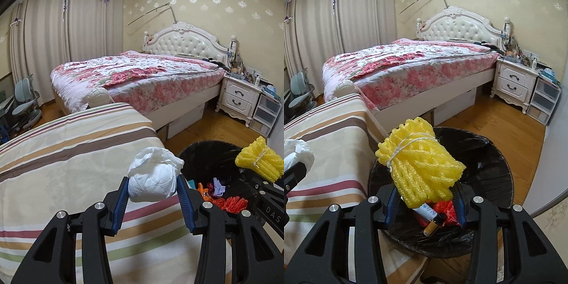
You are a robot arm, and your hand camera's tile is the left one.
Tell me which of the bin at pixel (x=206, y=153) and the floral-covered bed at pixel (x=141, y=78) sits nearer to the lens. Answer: the bin
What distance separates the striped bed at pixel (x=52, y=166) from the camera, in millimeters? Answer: 188mm
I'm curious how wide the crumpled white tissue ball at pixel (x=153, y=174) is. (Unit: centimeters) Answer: 4.3cm
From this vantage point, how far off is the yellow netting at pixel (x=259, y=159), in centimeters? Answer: 12.8cm
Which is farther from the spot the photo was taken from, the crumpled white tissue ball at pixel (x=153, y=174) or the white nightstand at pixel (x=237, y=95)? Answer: the white nightstand
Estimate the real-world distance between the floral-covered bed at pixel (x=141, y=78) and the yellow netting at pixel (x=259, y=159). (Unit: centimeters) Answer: 67.6cm
